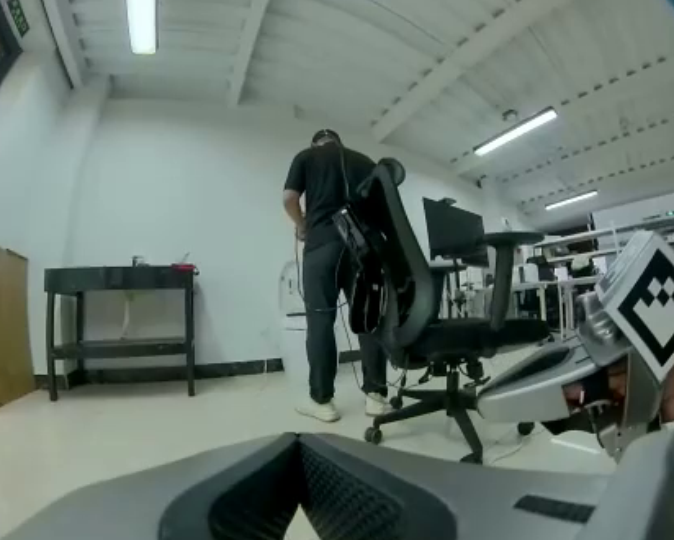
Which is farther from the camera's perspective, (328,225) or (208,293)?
(208,293)

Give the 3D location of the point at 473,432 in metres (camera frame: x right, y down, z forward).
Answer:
(0.456, 0.492, 0.652)

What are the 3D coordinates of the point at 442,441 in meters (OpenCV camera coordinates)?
(0.420, 0.614, 0.775)

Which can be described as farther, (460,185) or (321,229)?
(460,185)

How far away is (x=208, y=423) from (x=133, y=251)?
1.526m

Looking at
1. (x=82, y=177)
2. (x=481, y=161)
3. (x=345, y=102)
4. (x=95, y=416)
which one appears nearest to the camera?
(x=95, y=416)

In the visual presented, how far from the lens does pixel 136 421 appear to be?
0.799 m

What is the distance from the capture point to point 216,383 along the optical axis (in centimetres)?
155.1

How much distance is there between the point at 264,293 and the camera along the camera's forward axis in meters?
2.088

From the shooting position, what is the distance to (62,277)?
3.122 ft

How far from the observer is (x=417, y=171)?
3559 mm

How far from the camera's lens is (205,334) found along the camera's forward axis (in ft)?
5.772

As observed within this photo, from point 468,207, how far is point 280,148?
10.784 ft

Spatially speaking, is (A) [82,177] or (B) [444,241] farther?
(B) [444,241]

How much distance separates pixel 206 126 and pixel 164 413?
249.2 centimetres

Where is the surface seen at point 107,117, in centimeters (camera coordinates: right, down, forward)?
(-205.6, -158.0, 158.8)

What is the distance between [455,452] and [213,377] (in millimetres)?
1779

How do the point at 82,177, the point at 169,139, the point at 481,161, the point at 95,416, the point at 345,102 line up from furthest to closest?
the point at 481,161 > the point at 345,102 > the point at 169,139 > the point at 82,177 > the point at 95,416

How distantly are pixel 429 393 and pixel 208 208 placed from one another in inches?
82.91

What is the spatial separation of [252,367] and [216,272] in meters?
0.876

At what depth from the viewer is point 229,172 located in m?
2.128

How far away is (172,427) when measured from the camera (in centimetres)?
79.7

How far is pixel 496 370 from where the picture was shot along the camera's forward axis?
1674 mm
